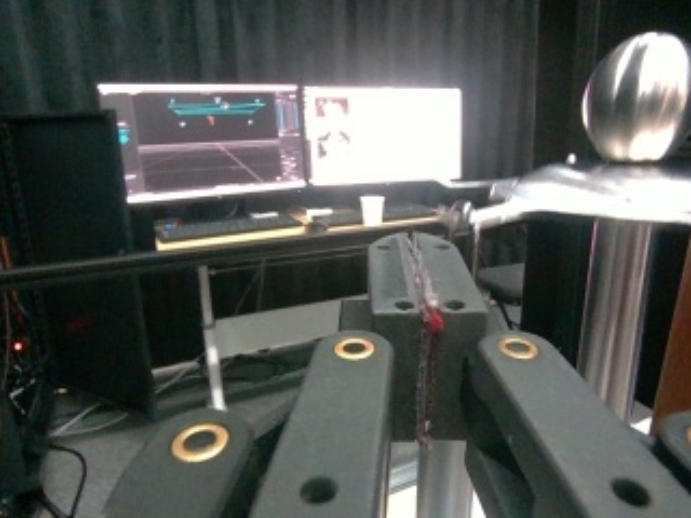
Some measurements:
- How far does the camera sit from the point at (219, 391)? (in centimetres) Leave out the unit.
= 172.4
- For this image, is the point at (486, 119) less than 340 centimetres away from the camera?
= yes
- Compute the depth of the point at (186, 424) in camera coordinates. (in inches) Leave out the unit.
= 2.3
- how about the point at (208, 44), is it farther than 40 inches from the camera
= yes
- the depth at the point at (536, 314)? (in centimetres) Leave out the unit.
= 154.0
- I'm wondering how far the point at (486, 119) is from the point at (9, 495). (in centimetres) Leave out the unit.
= 236.1
